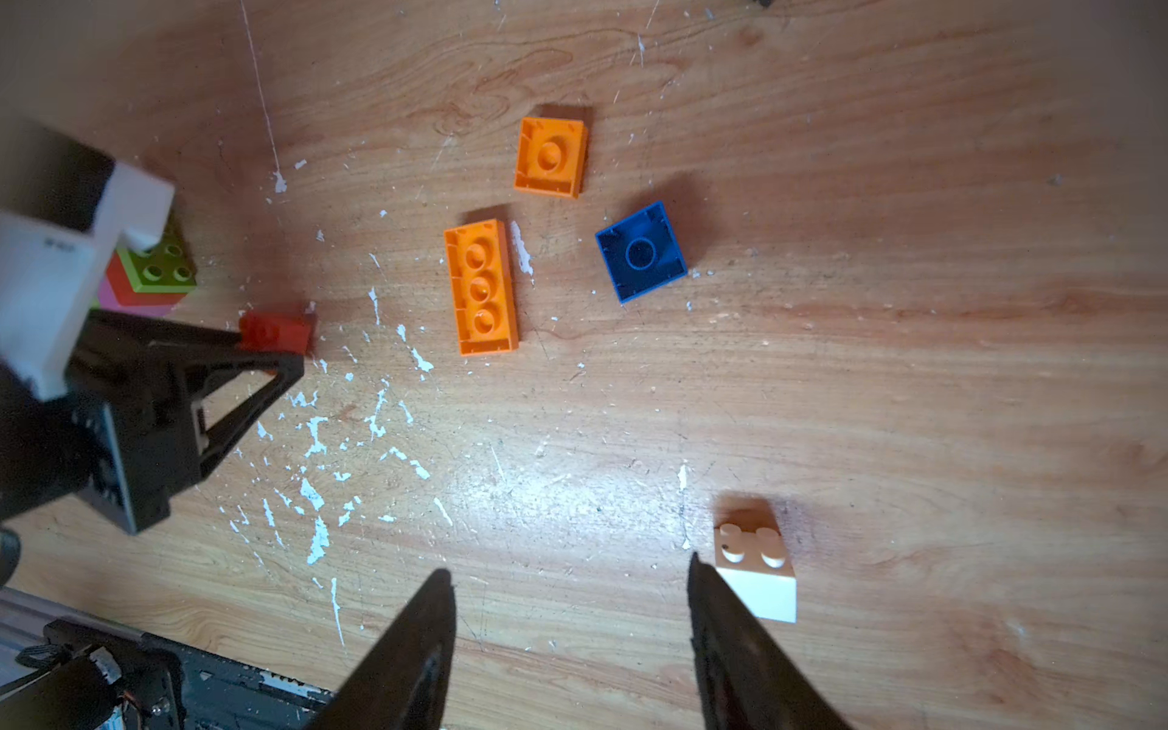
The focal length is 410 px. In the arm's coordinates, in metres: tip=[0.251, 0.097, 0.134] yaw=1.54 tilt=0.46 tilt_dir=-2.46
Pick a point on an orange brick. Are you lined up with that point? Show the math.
Orange brick: pixel (476, 260)
Spot straight below the gripper: (648, 432)
Offset right in the image ≈ -0.093 m
Offset up in the image ≈ 0.083 m
Image right, in the arm's axes = (cos(yaw), sin(yaw)) = (cos(1.54), sin(1.54)) = (0.031, 1.000)
Image up, in the arm's axes = (-sin(yaw), cos(yaw)) = (-1.000, 0.031)
Move = offset right × image right + offset up × image up = -0.093 × (0.031, 1.000) + 0.083 × (-1.000, 0.031) = (-0.086, -0.090) m
New position = tip + move = (0.251, 0.097) + (-0.086, -0.090) = (0.165, 0.007) m
Length of the move = √((-0.086)² + (-0.090)²) = 0.124 m
Lined up (within 0.02 m)? 0.124 ≥ 0.02, so no
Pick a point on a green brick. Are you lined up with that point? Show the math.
Green brick: pixel (160, 272)
Spot straight below the gripper: (648, 432)
Offset right in the image ≈ -0.330 m
Offset up in the image ≈ 0.080 m
Image right, in the arm's axes = (cos(yaw), sin(yaw)) = (cos(1.54), sin(1.54)) = (0.031, 1.000)
Image up, in the arm's axes = (-sin(yaw), cos(yaw)) = (-1.000, 0.031)
Move = offset right × image right + offset up × image up = -0.330 × (0.031, 1.000) + 0.080 × (-1.000, 0.031) = (-0.090, -0.328) m
New position = tip + move = (0.251, 0.097) + (-0.090, -0.328) = (0.161, -0.231) m
Length of the move = √((-0.090)² + (-0.328)²) = 0.340 m
Lined up (within 0.02 m)? 0.340 ≥ 0.02, so no
